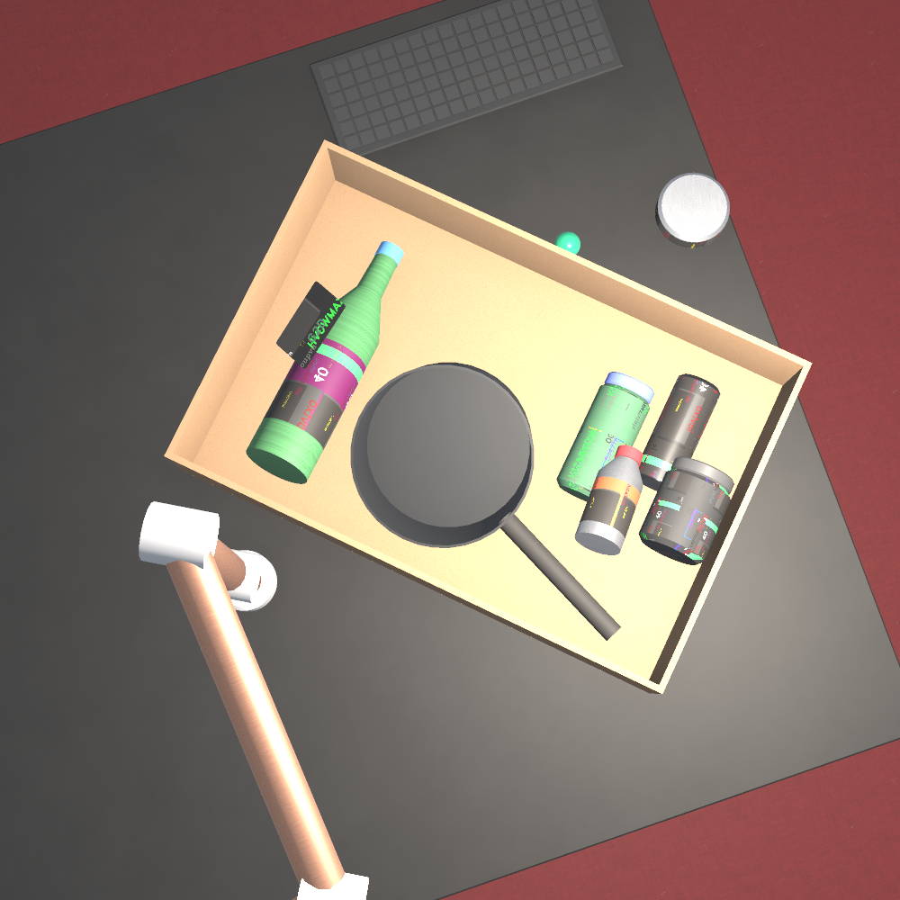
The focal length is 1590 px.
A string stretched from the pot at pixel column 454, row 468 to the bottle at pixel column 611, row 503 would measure 0.20 meters.
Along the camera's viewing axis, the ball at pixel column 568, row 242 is 1.87 meters out.
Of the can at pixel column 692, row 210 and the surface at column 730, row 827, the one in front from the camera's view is the can at pixel column 692, row 210.
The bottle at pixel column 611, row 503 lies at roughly 1.73 meters from the camera.
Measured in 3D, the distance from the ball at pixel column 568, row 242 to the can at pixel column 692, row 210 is 0.15 meters.
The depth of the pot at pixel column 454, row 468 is 1.83 meters.
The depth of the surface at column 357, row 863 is 1.79 meters.
